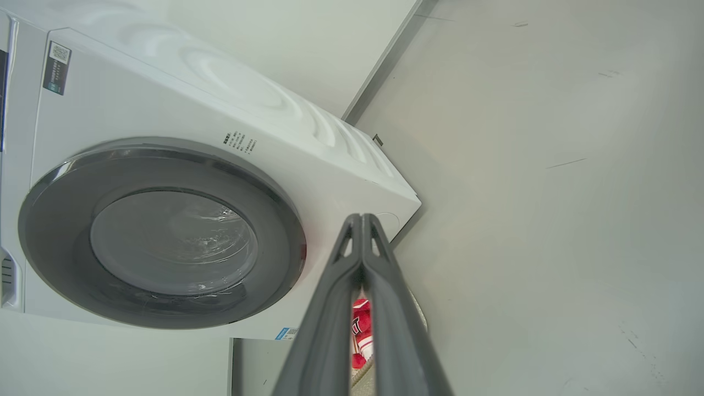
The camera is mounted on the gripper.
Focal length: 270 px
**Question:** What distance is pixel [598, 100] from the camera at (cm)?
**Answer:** 41.3

